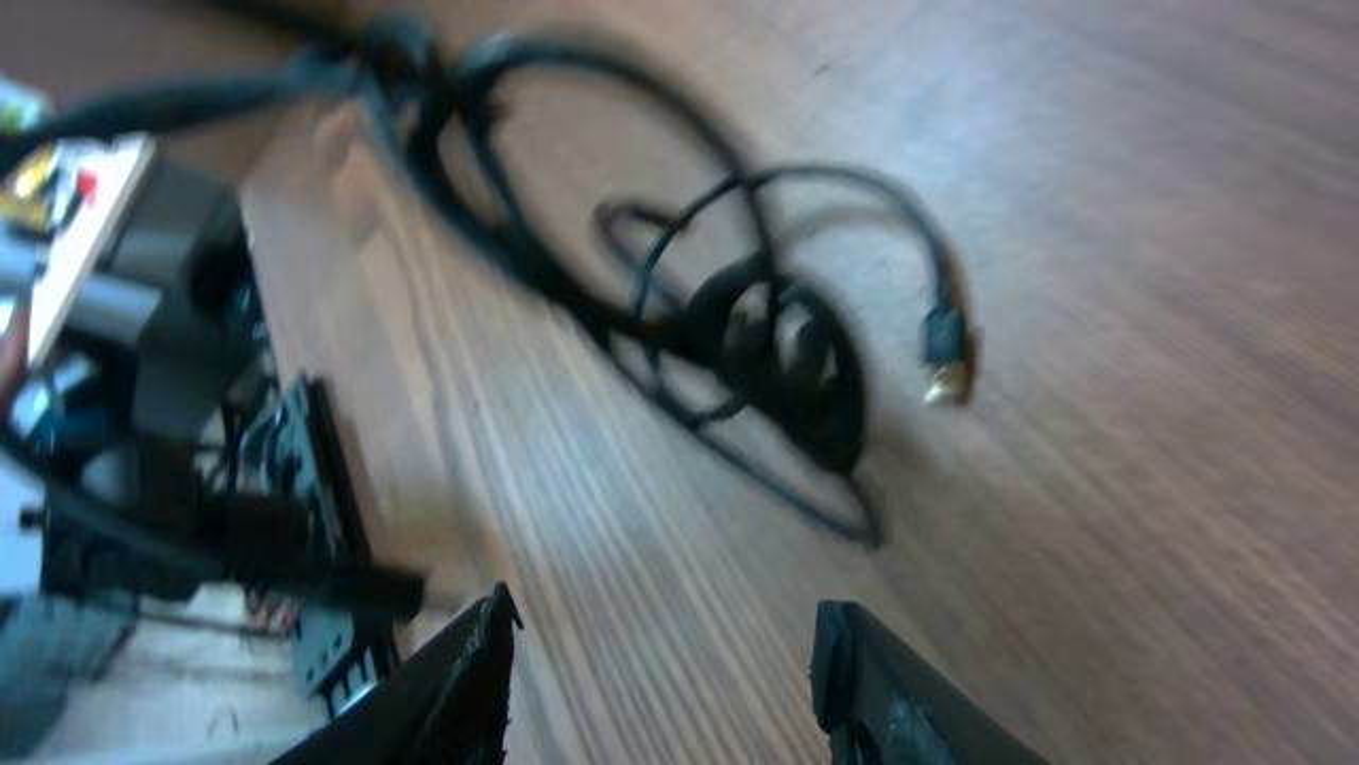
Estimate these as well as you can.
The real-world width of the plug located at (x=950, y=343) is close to 19mm.
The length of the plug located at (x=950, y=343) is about 37mm.
